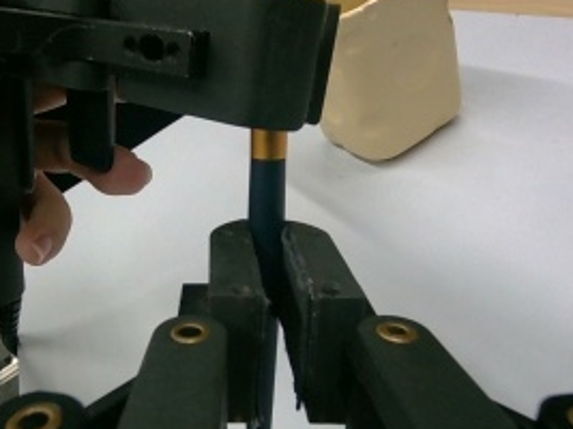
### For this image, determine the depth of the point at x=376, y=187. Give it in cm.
32.2

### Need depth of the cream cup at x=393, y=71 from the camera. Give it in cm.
29.6

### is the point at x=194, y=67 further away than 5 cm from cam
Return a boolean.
True

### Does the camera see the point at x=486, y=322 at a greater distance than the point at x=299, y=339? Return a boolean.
True

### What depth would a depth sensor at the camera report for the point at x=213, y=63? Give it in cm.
8.4

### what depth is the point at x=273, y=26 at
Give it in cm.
7.7

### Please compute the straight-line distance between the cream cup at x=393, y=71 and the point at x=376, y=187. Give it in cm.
7.4

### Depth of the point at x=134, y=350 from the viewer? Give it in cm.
28.3

